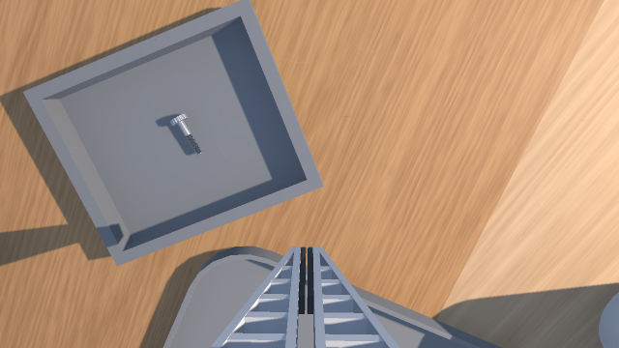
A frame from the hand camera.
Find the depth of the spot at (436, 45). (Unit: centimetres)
Roughly 22.3 cm.
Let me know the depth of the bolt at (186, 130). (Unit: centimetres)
I'd say 22.1 cm.
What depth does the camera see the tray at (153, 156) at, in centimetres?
Depth: 23.0 cm.
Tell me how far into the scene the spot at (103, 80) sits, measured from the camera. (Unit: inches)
That's 8.7 in.
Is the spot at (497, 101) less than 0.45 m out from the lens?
Yep.
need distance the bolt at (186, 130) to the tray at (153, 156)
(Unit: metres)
Around 0.028 m.
